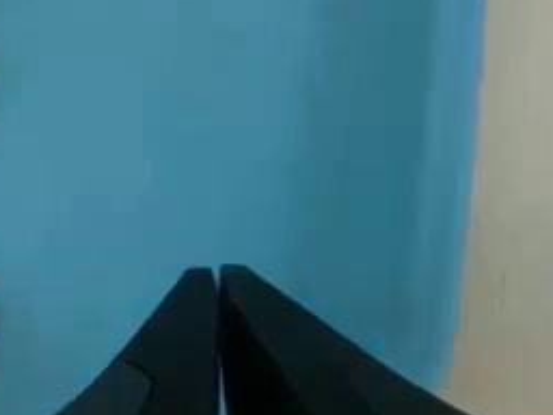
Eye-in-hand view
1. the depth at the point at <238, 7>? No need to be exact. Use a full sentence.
In this image, the depth of the point at <238, 7> is roughly 16 cm.
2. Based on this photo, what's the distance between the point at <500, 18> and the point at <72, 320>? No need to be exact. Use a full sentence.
The distance separating the point at <500, 18> and the point at <72, 320> is roughly 12 cm.
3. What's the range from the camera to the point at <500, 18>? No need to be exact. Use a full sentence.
The camera depth at the point at <500, 18> is 17 cm.
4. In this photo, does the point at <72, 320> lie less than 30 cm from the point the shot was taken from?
Yes.
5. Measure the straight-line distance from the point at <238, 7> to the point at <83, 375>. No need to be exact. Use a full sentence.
The 3D distance between the point at <238, 7> and the point at <83, 375> comes to 9 cm.
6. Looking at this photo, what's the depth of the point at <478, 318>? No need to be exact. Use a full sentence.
Relative to the camera, the point at <478, 318> sits at a depth of 16 cm.
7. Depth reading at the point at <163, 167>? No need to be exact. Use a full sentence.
The camera is separated from the point at <163, 167> by 15 cm.
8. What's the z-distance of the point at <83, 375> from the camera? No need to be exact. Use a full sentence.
In this image, the depth of the point at <83, 375> is roughly 15 cm.
